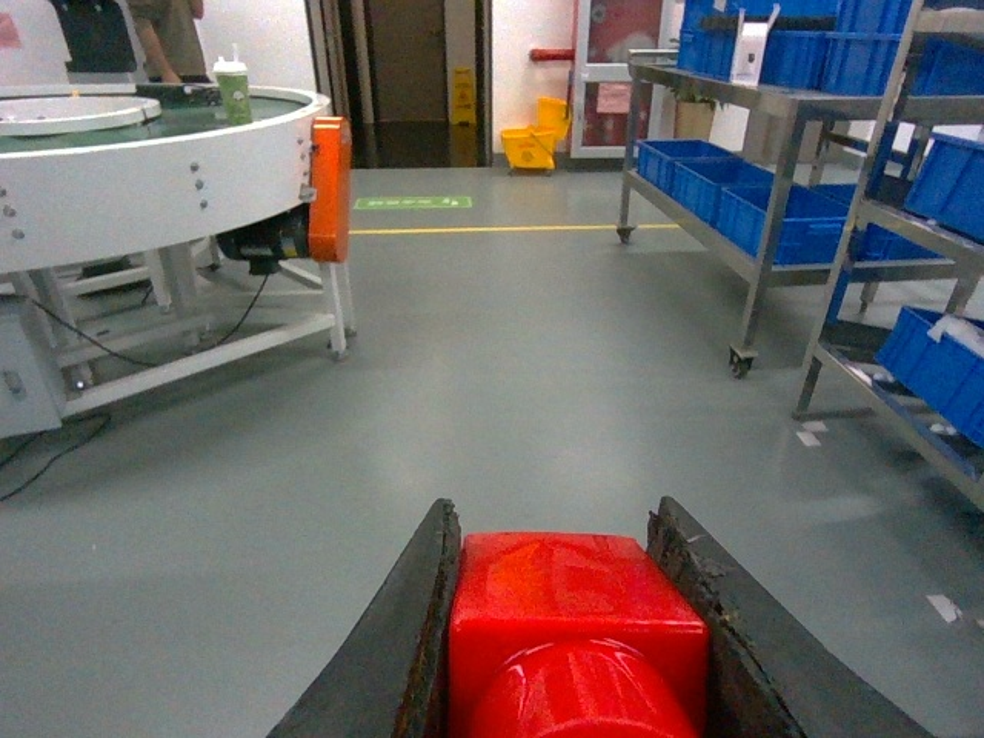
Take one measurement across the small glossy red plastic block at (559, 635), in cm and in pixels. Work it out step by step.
Actual size: about 2.9 cm
Endpoints: (451, 635), (708, 635)
Size in pixels = 708 - 451 = 257 px
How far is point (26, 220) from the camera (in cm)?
130.5
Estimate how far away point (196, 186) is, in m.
1.496
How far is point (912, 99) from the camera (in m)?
1.724
